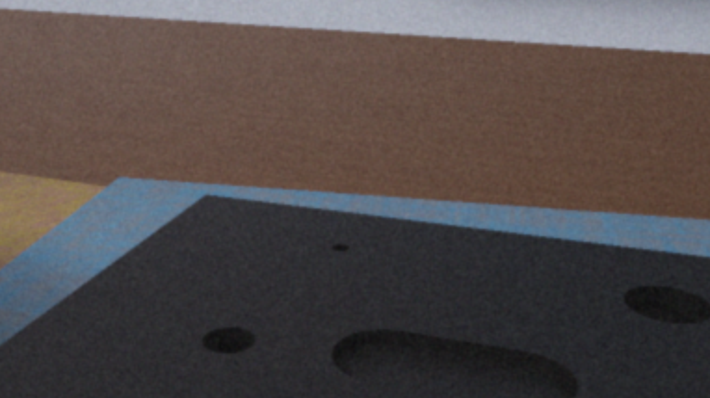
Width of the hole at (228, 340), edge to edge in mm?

15

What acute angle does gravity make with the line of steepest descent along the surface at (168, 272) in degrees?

90

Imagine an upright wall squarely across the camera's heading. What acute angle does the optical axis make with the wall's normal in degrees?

20

